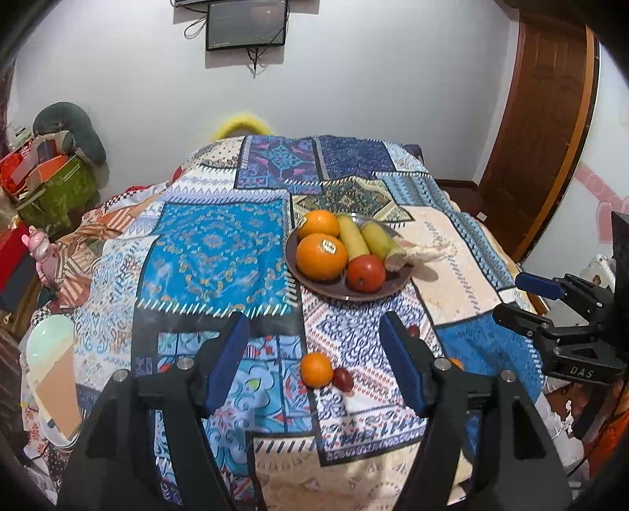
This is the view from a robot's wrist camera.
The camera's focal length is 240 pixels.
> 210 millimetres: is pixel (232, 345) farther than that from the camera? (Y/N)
N
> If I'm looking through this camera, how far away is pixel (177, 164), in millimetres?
It's 1190 millimetres away.
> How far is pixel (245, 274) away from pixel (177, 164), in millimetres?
About 1255 millimetres, straight-line.
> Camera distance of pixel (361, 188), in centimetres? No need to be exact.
Roughly 54 centimetres.
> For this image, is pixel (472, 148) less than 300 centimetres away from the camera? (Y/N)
Y
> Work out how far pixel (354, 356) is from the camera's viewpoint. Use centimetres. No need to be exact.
Roughly 25 centimetres.
